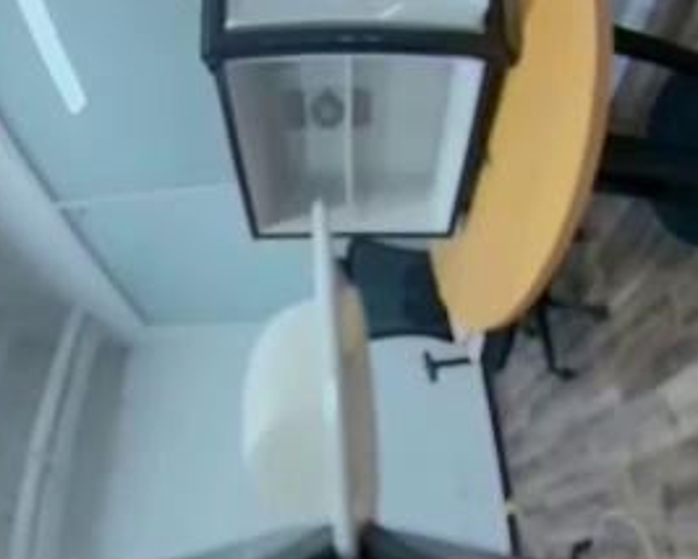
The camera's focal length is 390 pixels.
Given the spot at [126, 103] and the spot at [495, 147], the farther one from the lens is the spot at [126, 103].
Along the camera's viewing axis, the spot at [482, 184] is 29.4 inches out.
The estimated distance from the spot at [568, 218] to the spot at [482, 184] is 12.1 inches.
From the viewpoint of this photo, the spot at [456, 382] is 92.9 inches away.
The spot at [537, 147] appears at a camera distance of 20.7 inches.
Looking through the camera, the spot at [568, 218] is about 18.1 inches away.
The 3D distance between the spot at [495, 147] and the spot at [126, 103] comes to 51.1 inches.
